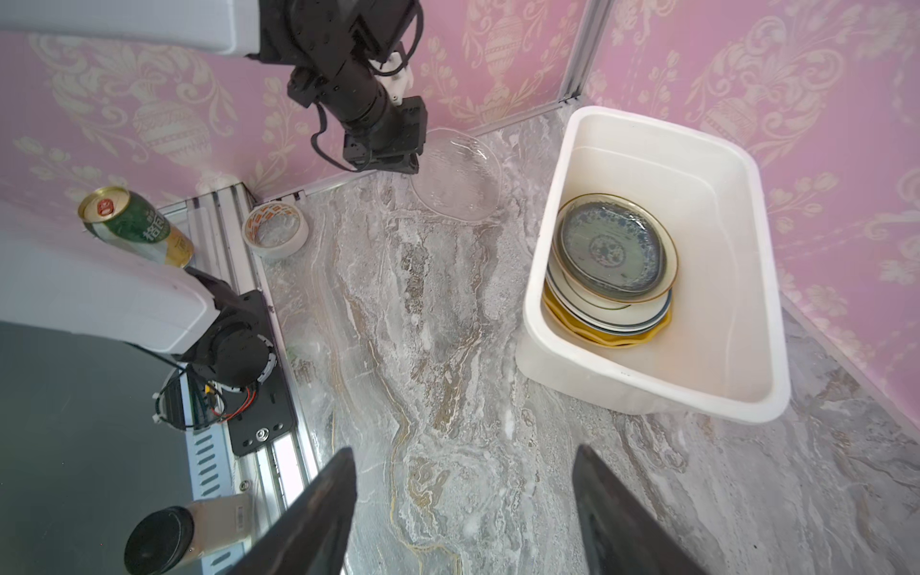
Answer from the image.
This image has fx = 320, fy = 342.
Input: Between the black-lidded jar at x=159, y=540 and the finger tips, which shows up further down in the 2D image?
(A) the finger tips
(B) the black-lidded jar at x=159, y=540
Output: B
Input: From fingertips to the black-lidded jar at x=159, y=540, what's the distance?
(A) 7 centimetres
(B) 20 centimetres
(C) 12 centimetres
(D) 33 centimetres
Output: D
